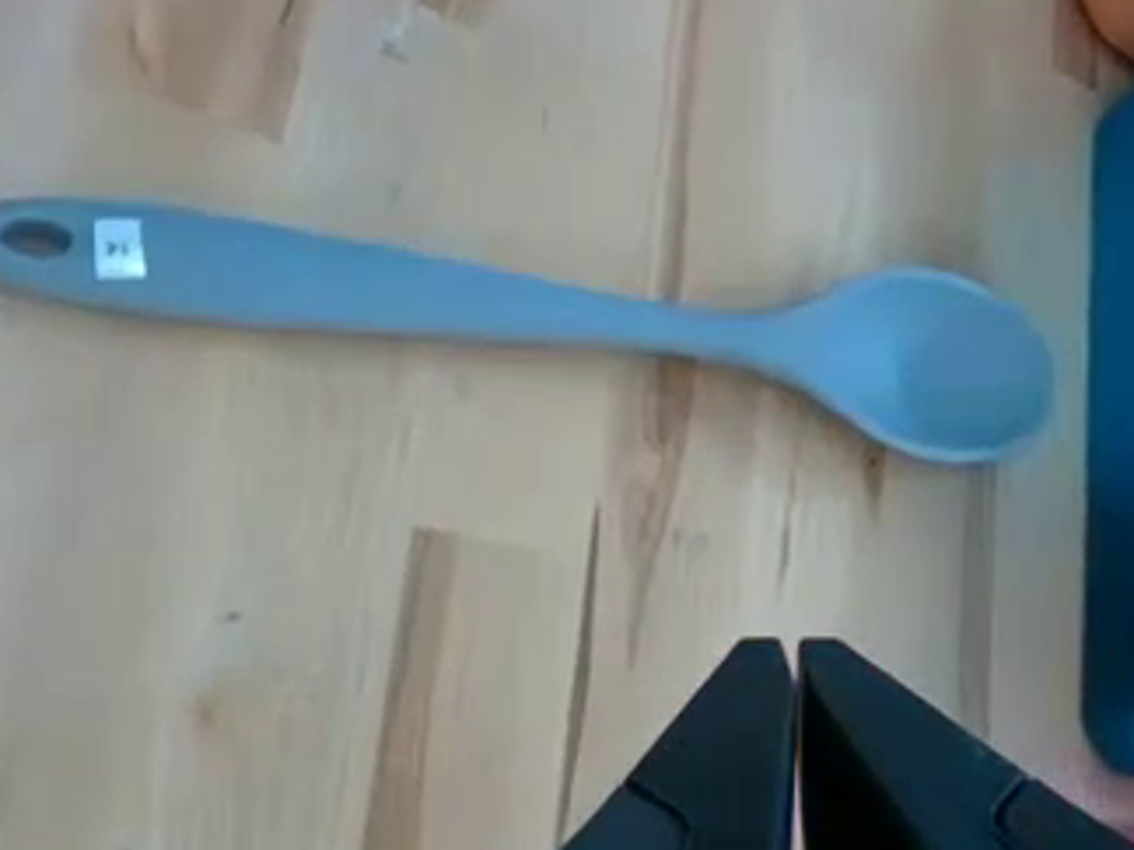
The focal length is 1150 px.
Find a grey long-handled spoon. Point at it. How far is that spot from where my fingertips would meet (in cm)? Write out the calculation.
Where the fingertips would meet: pixel (817, 696), depth ≈ 10.9 cm
Grey long-handled spoon: pixel (915, 355), depth ≈ 32.6 cm
Ahead = object depth - fingertip depth = 32.6 - 10.9 = 21.7 cm
Right of the fingertips ≈ 4.9 cm
Down from the fingertips ≈ -6.0 cm
Distance = √(ahead² + right² + down²) = √(21.7² + 4.9² + (-6.0)²) = 23.0 cm
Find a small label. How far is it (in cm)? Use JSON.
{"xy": [124, 264], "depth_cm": 22.2}
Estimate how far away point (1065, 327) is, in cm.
38.1
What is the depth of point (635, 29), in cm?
31.0
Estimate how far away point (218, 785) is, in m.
0.226
